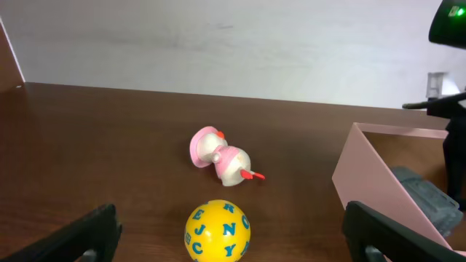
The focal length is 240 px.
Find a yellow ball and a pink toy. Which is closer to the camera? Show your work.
Yellow ball: pixel (217, 229), depth ≈ 22.3 cm
Pink toy: pixel (211, 150), depth ≈ 35.0 cm
Comparison: 22.3 < 35.0
Closer to the camera: yellow ball
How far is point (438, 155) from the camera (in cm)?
33.7
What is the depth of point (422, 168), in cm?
35.1
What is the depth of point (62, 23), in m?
0.537
